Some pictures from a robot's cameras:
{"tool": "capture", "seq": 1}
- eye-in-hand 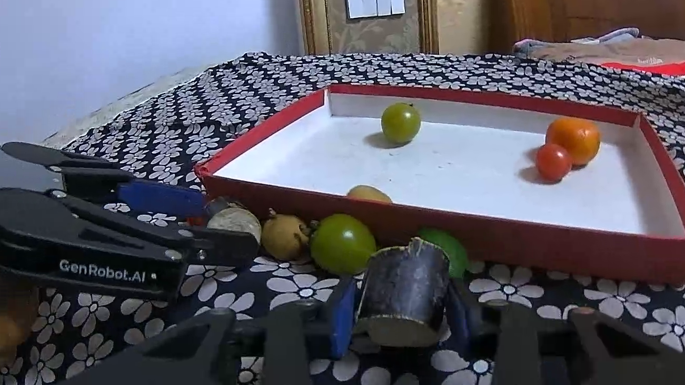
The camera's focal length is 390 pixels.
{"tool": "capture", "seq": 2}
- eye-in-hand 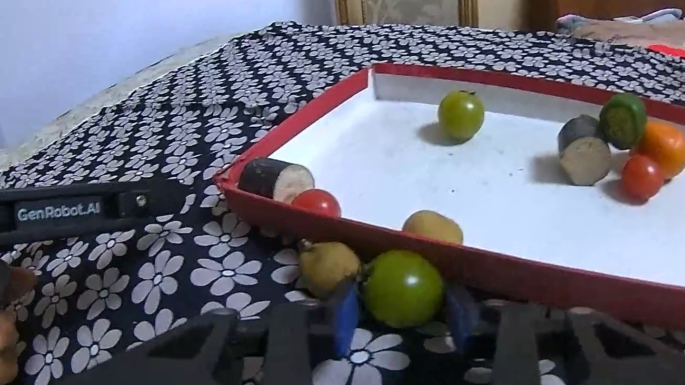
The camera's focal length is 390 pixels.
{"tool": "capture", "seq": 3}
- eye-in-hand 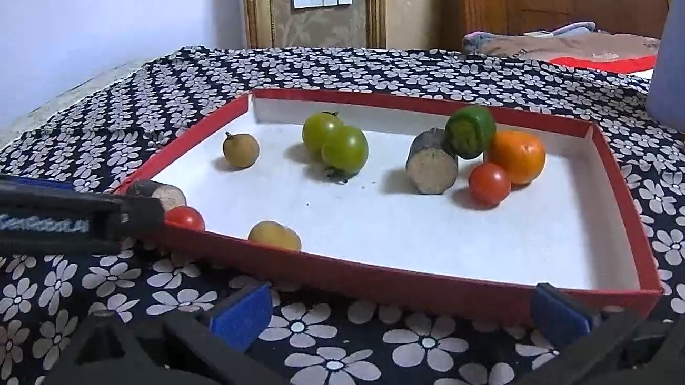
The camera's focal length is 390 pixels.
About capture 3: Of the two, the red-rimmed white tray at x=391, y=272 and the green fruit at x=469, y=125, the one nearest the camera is the red-rimmed white tray.
